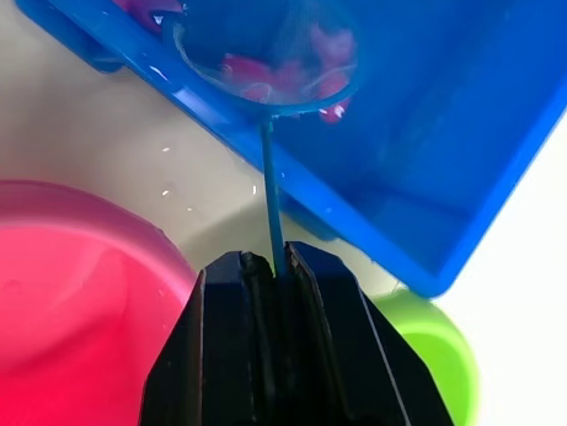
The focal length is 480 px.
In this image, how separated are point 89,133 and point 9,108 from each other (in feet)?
0.102

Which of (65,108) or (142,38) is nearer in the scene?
(142,38)

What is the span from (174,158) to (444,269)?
0.400 ft

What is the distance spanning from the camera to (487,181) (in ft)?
0.660

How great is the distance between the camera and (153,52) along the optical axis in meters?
0.123

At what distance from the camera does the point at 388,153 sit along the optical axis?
24.7 centimetres

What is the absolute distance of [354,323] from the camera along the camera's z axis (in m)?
0.065

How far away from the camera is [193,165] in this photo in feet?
0.711

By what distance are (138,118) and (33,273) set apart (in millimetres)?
76

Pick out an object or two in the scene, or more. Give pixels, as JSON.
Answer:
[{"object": "small round net", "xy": [267, 42]}]

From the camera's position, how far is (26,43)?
0.175m

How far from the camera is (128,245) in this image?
113mm

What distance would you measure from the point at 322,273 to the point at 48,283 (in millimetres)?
149

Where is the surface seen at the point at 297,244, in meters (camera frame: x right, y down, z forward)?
(0.002, 0.006, 0.087)

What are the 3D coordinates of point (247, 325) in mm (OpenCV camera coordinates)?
(-5, 15, 64)

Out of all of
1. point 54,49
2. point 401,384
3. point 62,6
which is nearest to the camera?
point 401,384

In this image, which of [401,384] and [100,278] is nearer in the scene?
[401,384]

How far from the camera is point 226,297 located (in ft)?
0.225
